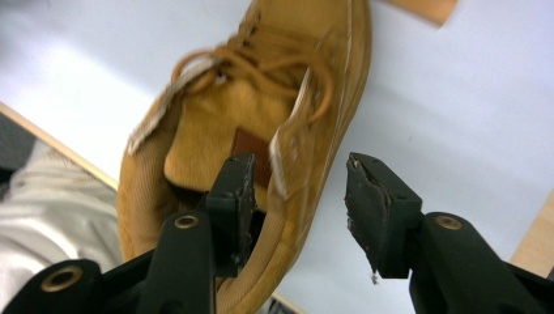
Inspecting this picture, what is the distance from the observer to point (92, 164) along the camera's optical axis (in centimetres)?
30.5

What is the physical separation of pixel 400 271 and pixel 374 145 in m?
0.189

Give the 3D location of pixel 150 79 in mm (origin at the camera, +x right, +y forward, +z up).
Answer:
(-131, 296, 81)

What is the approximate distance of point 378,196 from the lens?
7.6cm

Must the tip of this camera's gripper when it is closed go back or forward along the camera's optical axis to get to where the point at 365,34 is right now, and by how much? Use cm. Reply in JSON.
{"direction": "forward", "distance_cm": 11.2}

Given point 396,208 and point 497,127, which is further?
point 497,127

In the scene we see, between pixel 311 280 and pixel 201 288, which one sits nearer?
pixel 201 288

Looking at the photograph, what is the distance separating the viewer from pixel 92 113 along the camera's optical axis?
307mm

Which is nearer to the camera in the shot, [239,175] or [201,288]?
[201,288]

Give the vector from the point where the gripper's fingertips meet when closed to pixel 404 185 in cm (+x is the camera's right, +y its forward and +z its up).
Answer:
(2.5, -3.6, -0.1)

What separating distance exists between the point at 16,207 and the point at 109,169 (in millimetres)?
115

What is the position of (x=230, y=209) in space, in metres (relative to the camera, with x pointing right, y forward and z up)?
(-0.011, 0.069, -0.013)

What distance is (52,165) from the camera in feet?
1.081

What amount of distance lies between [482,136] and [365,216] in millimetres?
212

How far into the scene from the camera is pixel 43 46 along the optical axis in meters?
0.322

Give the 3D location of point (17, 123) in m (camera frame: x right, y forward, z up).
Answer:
(-0.309, 0.337, 0.039)

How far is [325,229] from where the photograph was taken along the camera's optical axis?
25.8 cm

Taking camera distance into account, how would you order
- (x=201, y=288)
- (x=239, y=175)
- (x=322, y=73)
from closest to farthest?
(x=201, y=288), (x=239, y=175), (x=322, y=73)

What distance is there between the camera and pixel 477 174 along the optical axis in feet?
0.776

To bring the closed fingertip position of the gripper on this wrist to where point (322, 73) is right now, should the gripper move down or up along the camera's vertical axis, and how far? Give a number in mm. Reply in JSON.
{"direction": "up", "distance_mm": 60}

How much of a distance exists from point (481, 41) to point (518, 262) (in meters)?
0.184

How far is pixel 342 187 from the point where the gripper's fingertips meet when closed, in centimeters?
15.5

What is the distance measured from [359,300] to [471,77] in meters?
0.213

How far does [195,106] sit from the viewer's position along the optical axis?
17.7 centimetres

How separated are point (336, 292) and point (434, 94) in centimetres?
19.3

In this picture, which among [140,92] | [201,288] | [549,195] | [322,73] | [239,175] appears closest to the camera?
[201,288]

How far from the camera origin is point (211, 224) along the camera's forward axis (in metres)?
0.070
